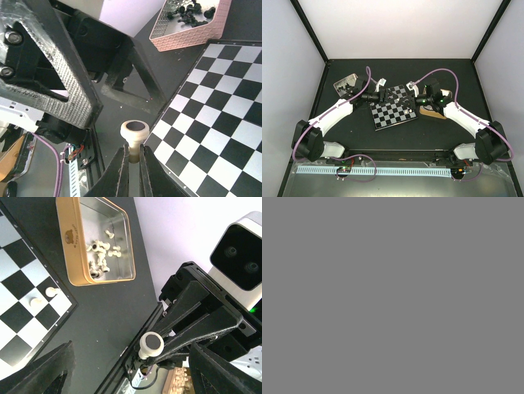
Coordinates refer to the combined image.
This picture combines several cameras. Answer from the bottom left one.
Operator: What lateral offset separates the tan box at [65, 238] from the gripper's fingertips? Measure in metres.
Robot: 0.129 metres to the left
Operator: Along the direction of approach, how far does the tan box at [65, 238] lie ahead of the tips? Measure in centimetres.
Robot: Around 24.6 centimetres
